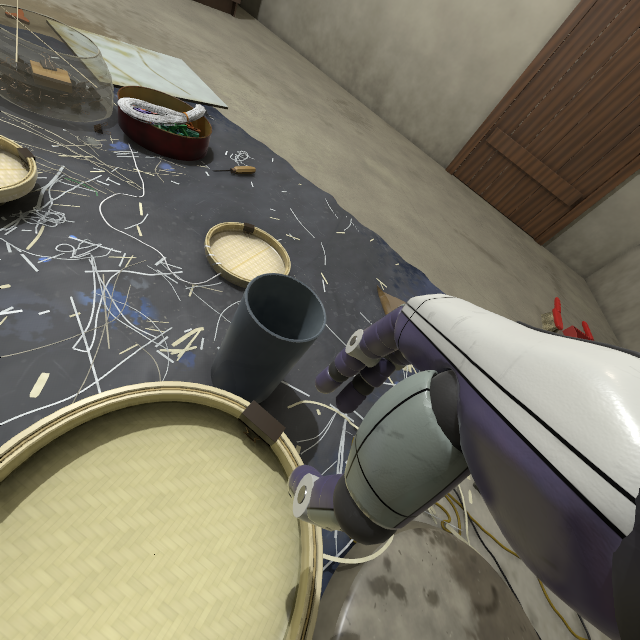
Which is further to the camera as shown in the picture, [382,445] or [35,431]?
[35,431]

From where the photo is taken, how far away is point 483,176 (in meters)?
2.331

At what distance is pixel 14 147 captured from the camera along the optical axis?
49.8 cm

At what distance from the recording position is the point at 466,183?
2.403m

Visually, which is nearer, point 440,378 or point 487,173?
point 440,378

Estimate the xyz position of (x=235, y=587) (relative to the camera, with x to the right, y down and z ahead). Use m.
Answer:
(-0.050, 0.159, 0.178)

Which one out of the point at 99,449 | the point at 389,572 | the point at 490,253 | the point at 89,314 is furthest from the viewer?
the point at 490,253

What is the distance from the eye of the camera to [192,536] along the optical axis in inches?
7.20

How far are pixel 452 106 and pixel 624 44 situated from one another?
0.916 metres

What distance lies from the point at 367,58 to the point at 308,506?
301.3 cm

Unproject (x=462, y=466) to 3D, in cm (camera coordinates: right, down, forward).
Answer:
(3.5, 3.6, 7.4)

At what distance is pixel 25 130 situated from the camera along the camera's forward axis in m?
0.596

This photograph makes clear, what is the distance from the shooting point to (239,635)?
16.7 cm

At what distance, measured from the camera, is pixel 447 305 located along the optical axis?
10.4 cm

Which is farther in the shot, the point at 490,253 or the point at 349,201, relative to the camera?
the point at 490,253

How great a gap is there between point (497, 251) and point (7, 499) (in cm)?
199.0

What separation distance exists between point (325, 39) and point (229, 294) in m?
2.762

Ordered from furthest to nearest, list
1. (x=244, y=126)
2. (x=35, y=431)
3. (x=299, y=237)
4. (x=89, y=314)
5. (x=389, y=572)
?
(x=244, y=126), (x=299, y=237), (x=89, y=314), (x=389, y=572), (x=35, y=431)

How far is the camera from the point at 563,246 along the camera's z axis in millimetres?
2361

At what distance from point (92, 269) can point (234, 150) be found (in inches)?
25.94

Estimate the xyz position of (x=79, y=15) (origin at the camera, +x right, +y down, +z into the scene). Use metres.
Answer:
(-0.809, -1.024, 1.006)

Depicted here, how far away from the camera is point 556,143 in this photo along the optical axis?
81.09 inches

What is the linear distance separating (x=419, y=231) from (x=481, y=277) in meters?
0.343
